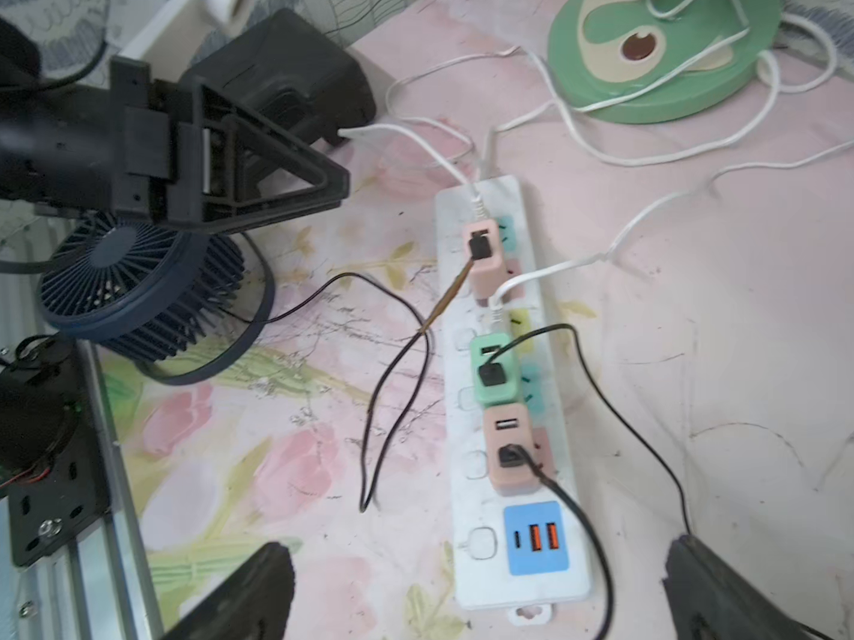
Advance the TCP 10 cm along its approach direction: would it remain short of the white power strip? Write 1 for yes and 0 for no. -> 0
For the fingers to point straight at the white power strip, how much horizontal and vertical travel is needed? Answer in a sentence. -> Shift 0.8 cm to the right and 13.5 cm down.
